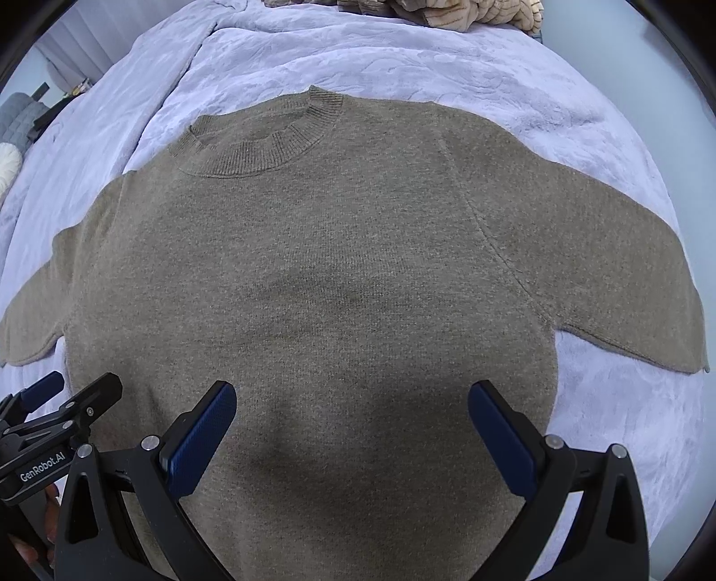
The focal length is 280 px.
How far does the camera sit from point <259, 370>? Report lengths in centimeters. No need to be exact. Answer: 16 centimeters
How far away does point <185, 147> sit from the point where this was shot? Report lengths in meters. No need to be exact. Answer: 0.20 meters
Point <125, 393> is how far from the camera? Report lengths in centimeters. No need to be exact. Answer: 16 centimeters
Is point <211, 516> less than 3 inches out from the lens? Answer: nope
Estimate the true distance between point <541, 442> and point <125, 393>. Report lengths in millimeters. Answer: 262 millimeters
